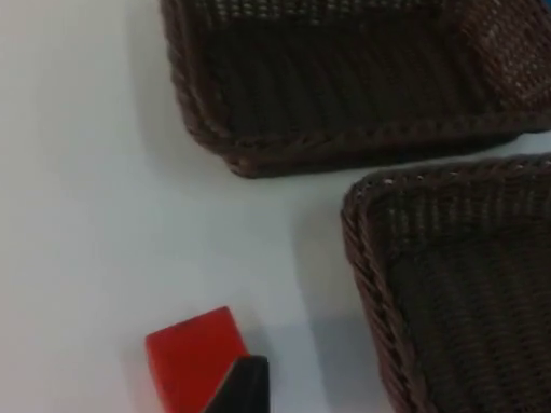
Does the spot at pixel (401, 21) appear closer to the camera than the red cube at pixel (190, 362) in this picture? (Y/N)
N
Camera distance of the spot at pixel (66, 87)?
Looking through the camera, the spot at pixel (66, 87) is about 49.9 cm away.
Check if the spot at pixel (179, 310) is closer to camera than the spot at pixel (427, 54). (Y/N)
Y
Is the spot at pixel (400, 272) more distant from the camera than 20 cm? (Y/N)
Y
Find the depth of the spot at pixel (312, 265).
The distance between the lens and the spot at pixel (312, 265) is 44.4 cm.
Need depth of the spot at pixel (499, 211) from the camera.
The range from the camera to the spot at pixel (499, 211) is 45.2 cm.
